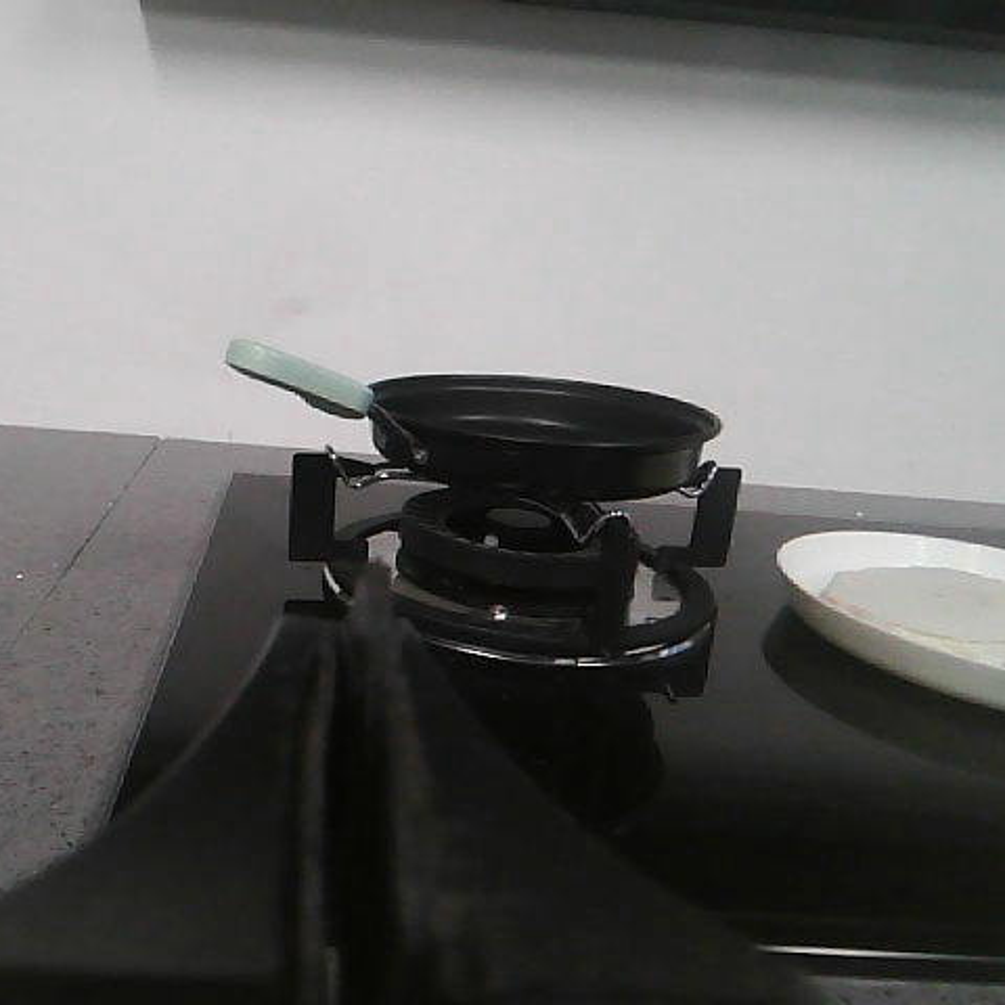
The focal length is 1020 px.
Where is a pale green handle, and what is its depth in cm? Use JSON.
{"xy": [294, 375], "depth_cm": 37.2}
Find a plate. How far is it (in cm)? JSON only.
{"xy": [815, 566], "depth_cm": 50.4}
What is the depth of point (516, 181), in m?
0.70
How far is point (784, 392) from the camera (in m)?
0.74
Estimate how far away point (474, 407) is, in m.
0.52
